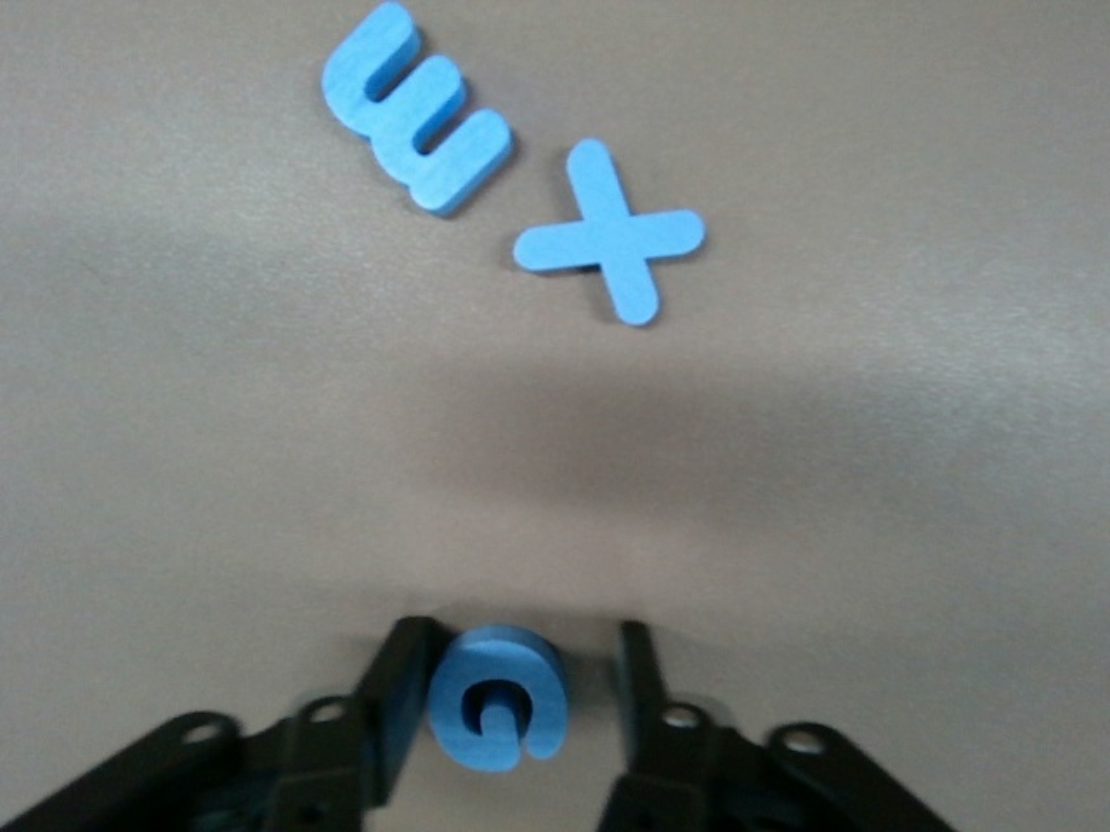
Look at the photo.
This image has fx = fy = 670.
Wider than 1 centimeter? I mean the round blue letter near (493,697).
Yes
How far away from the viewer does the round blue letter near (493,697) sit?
15.0 centimeters
